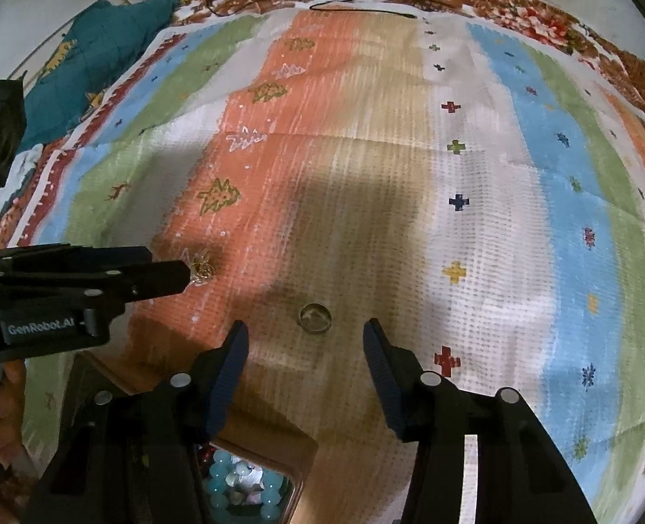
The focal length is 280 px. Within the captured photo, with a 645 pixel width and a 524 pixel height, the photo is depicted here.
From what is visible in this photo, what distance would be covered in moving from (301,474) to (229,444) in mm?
32

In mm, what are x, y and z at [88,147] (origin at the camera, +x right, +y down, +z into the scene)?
(-366, -182, 291)

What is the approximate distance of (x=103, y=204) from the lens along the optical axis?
0.759 ft

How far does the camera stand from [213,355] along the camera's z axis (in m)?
0.089

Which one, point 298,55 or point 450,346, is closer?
point 450,346

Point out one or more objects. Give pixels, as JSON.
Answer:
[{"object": "square tan jewellery box", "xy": [292, 502]}, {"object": "round gold-coloured metal ring", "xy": [315, 318]}]

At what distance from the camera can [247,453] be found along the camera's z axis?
0.288 ft

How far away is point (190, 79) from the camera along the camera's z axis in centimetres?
30.9

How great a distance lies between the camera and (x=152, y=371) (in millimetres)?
157

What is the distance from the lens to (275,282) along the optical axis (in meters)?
0.181

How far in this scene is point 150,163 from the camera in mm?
243

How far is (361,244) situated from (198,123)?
0.725ft

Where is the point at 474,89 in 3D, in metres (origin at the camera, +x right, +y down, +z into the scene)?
(0.175, -0.195, 0.234)

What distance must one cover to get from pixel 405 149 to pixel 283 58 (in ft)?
0.748

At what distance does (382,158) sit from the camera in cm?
20.9

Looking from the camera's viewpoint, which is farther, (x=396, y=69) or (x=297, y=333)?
(x=396, y=69)

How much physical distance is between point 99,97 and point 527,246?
719mm

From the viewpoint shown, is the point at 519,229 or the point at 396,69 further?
the point at 396,69
